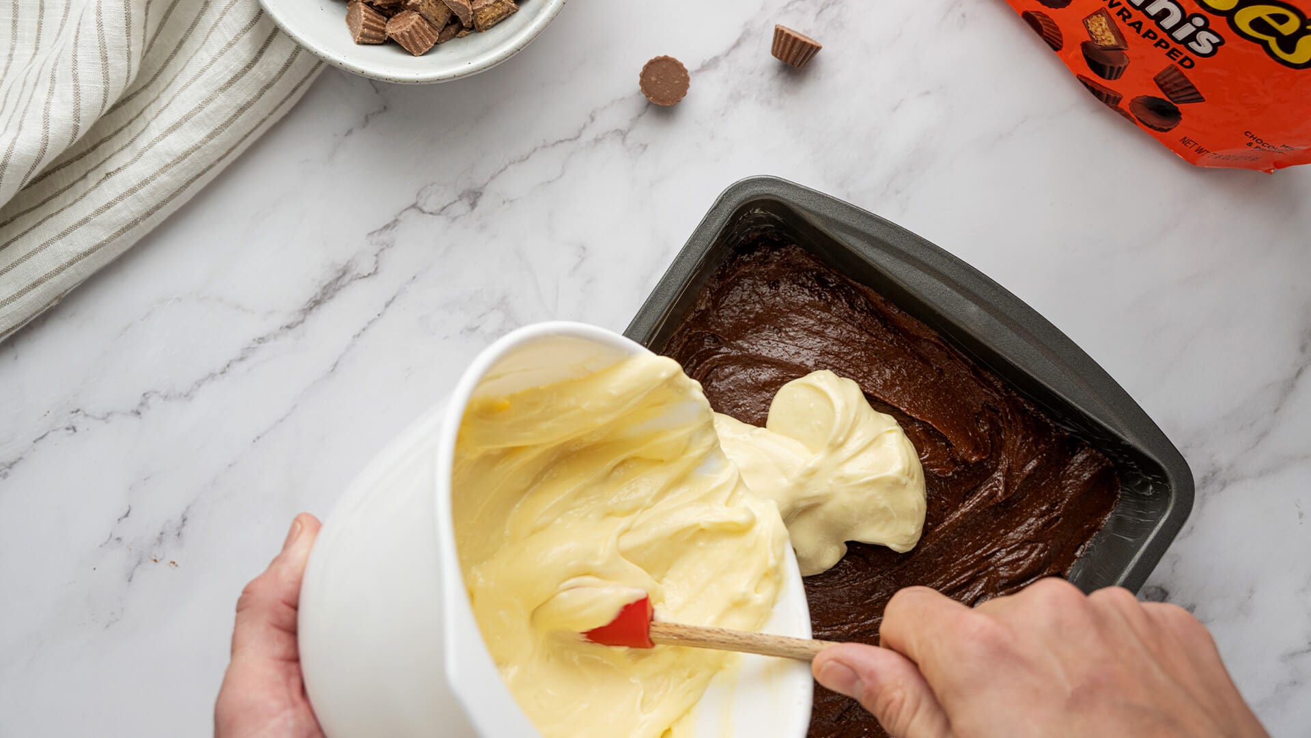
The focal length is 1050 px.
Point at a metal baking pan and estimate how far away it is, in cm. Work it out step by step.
Pixel: (976, 335)
Opposite edges: (720, 197), (1192, 501)
Span in the image = sqrt((1192 - 720)**2 + (501 - 197)**2) = 561 px
Real span ~ 24.5 cm
Depth = focal length * real span / span in the image = 1050 * 24.5 / 561 = 45.9 cm
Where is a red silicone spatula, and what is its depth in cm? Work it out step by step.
Pixel: (696, 636)
Opposite edges: (584, 633), (833, 644)
Span in the image = sqrt((833 - 584)**2 + (644 - 633)**2) = 249 px
Real span ~ 8.8 cm
Depth = focal length * real span / span in the image = 1050 * 8.8 / 249 = 37.1 cm
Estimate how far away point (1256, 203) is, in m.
0.54
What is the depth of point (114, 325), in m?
0.53
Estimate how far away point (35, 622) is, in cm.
52.1
